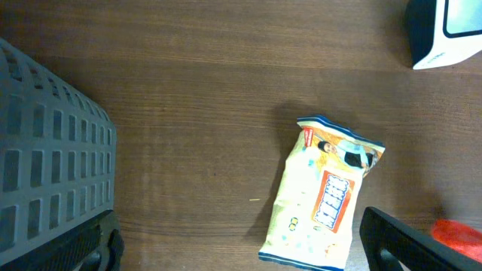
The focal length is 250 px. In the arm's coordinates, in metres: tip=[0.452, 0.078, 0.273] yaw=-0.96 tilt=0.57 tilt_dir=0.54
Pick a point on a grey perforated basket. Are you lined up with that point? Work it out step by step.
Grey perforated basket: pixel (59, 138)
Where the gripper would land: (233, 178)
Gap right in the image: about -0.148 m
Gap up in the image: about 0.043 m
Image right, in the arm's axes = (cos(yaw), sin(yaw)) = (cos(-0.96), sin(-0.96)) = (0.574, -0.819)
Image up, in the arm's axes = (-sin(yaw), cos(yaw)) = (0.819, 0.574)
Move = gap right * image right + gap up * image up = -0.148 * (0.574, -0.819) + 0.043 * (0.819, 0.574) = (-0.050, 0.146) m
New position = tip + move = (0.452, 0.078) + (-0.050, 0.146) = (0.402, 0.224) m
Distance to move = sqrt((-0.050)^2 + 0.146^2) = 0.154 m
Lined up (within 0.02 m)? 0.154 >= 0.02, so no
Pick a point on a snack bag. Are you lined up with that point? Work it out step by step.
Snack bag: pixel (334, 157)
Where the gripper would land: (233, 178)
Gap right in the image: about 0.138 m
Gap up in the image: about 0.032 m
Image right, in the arm's axes = (cos(yaw), sin(yaw)) = (cos(-0.96), sin(-0.96)) = (0.574, -0.819)
Image up, in the arm's axes = (-sin(yaw), cos(yaw)) = (0.819, 0.574)
Move = gap right * image right + gap up * image up = 0.138 * (0.574, -0.819) + 0.032 * (0.819, 0.574) = (0.105, -0.095) m
New position = tip + move = (0.452, 0.078) + (0.105, -0.095) = (0.557, -0.017) m
Distance to move = sqrt(0.105^2 + (-0.095)^2) = 0.142 m
Lined up (within 0.02 m)? 0.142 >= 0.02, so no
